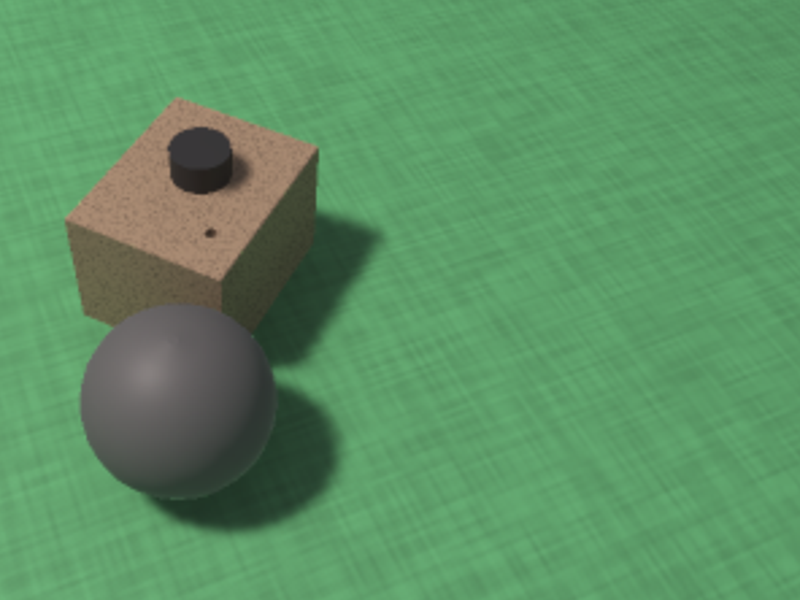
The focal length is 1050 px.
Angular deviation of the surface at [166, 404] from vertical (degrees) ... 53
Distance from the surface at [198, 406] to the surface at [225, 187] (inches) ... 4.0
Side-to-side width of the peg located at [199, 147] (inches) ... 0.9
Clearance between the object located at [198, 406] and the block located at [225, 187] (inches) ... 0.2
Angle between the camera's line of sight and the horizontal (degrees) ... 49
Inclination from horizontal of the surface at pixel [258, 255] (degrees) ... 89
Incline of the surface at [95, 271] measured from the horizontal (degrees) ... 90
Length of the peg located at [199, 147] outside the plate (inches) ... 0.5
